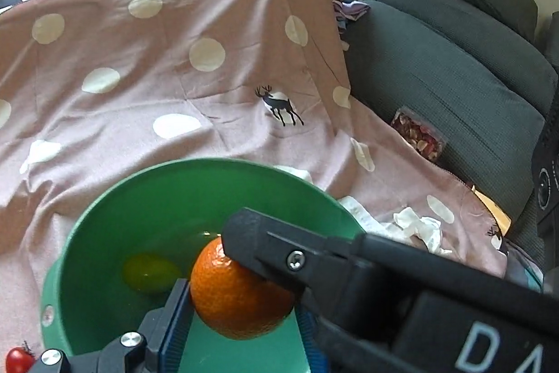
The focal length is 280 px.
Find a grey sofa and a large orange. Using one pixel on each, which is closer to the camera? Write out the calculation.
Grey sofa: pixel (452, 69), depth ≈ 45.6 cm
Large orange: pixel (242, 295), depth ≈ 9.3 cm
Compare the depths: 9.3 < 45.6
Answer: large orange
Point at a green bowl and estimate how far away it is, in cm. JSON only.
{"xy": [101, 211], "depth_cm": 16.6}
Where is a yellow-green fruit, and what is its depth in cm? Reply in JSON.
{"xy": [150, 272], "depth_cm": 19.0}
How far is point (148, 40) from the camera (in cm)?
41.2
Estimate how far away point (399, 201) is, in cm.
38.9
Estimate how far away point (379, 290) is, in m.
0.050
